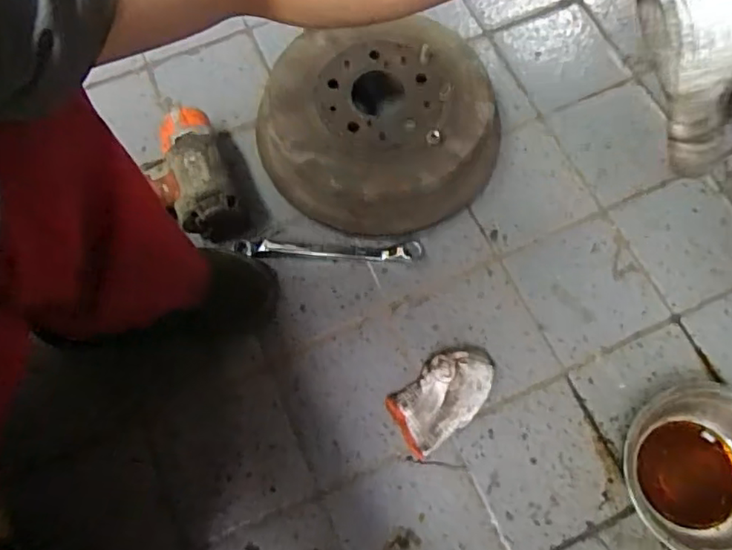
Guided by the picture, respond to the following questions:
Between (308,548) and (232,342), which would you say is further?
(232,342)

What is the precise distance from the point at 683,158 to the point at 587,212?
0.42 m

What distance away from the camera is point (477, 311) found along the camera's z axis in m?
0.72

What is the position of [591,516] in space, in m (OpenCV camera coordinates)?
(0.236, 0.253, 0.624)

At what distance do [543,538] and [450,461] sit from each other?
0.12m

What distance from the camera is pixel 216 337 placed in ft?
2.31

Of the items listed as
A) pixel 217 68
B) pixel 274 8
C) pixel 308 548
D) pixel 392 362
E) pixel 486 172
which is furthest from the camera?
pixel 217 68

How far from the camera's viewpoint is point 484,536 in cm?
61.7

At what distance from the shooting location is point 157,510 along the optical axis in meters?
0.64

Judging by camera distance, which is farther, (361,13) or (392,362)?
(392,362)

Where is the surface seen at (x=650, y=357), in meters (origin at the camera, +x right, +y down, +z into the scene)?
(0.328, 0.096, 0.688)

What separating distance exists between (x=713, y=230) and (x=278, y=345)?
56.2 cm

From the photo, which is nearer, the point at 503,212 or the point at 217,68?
the point at 503,212

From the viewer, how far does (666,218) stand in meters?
0.76

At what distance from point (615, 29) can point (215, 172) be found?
0.62 m

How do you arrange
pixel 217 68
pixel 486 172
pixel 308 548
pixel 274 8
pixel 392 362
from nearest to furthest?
1. pixel 274 8
2. pixel 308 548
3. pixel 392 362
4. pixel 486 172
5. pixel 217 68

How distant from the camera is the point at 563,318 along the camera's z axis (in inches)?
28.15

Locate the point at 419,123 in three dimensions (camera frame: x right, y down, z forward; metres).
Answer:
(0.065, -0.184, 0.724)

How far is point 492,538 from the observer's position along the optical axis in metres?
0.62

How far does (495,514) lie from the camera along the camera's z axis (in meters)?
0.62

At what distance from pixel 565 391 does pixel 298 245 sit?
1.171 ft

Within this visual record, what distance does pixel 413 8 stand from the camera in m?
0.37

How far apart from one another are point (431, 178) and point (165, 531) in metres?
0.49
